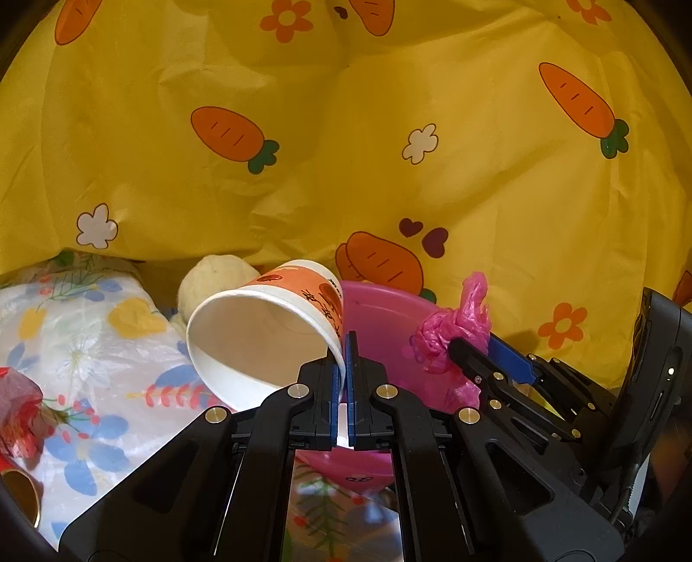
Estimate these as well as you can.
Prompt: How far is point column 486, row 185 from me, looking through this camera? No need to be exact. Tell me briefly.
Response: 31 cm, roughly.

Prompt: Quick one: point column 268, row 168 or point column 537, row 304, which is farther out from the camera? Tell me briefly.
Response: Point column 268, row 168 is farther.

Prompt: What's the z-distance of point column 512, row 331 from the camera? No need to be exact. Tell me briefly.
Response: About 34 cm from the camera.

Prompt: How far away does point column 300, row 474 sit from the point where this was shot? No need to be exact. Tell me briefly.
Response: That's 16 cm.

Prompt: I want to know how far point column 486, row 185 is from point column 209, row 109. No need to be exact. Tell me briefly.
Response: The distance is about 42 cm.

